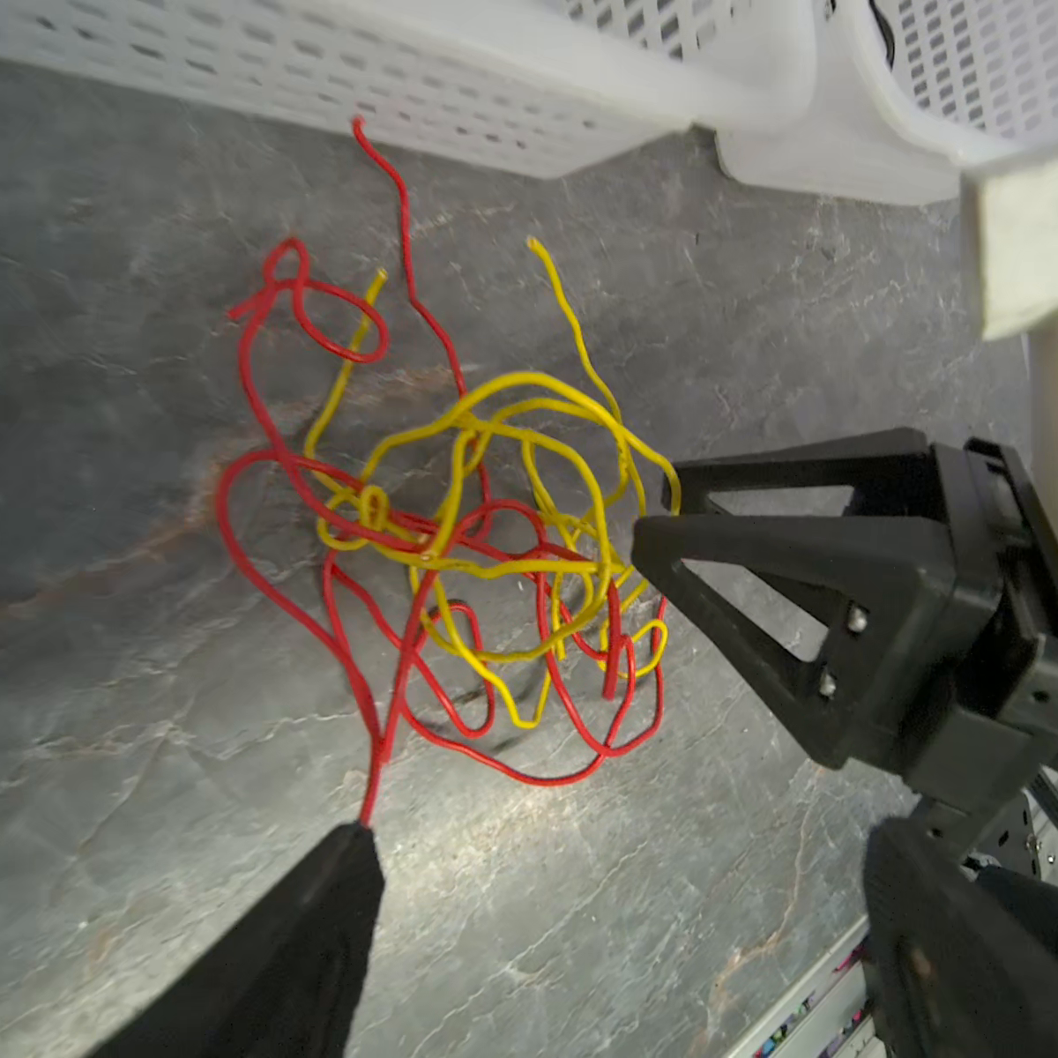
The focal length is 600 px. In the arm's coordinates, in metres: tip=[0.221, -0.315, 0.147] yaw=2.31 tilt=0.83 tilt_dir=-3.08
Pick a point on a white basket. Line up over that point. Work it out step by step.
White basket: at (244, 56)
Spot straight below the gripper: (384, 733)
Gap right in the image ≈ -0.056 m
Gap up in the image ≈ 0.169 m
Image right, in the arm's axes = (cos(yaw), sin(yaw)) = (cos(2.31), sin(2.31)) = (-0.674, 0.739)
Image up, in the arm's axes = (-sin(yaw), cos(yaw)) = (-0.739, -0.674)
Move = gap right × image right + gap up × image up = -0.056 × (-0.674, 0.739) + 0.169 × (-0.739, -0.674) = (-0.087, -0.155) m
New position = tip + move = (0.221, -0.315) + (-0.087, -0.155) = (0.134, -0.470) m
Length of the move = √((-0.087)² + (-0.155)²) = 0.178 m
Lined up already (within 0.02 m)? 0.178 ≥ 0.02, so no
